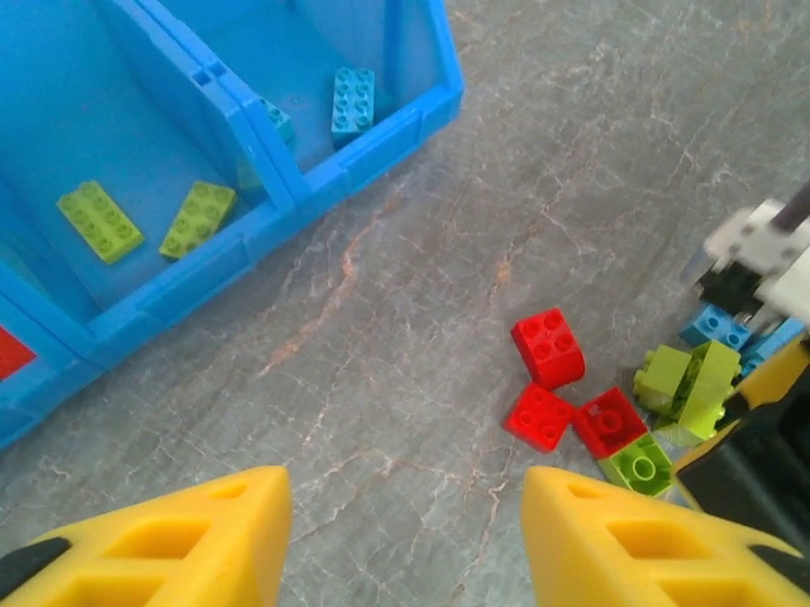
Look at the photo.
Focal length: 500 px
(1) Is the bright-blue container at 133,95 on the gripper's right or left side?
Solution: Left
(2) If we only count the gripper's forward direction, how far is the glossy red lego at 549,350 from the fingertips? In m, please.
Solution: 0.207 meters
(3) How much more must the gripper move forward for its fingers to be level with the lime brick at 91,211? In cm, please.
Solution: 27.9 centimeters
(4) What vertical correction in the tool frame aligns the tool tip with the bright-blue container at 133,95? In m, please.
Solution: Up: 0.050 meters
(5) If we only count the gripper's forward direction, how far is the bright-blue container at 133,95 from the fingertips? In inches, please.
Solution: 14.6 inches
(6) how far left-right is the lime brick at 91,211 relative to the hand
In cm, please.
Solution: Left: 22.8 centimeters
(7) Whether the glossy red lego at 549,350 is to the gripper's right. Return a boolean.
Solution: True
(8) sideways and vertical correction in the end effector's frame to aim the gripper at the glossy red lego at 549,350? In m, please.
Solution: Right: 0.093 meters and down: 0.094 meters
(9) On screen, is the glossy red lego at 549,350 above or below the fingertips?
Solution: Above
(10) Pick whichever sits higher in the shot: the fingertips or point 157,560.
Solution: The fingertips
